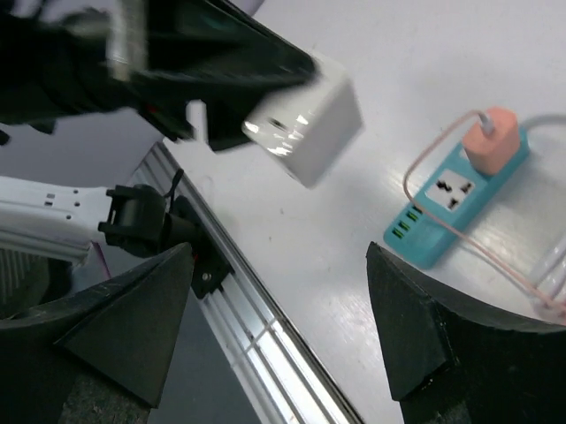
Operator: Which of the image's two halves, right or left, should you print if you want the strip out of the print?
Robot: Left.
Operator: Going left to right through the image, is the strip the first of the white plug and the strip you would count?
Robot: No.
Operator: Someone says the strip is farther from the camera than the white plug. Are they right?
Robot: Yes.
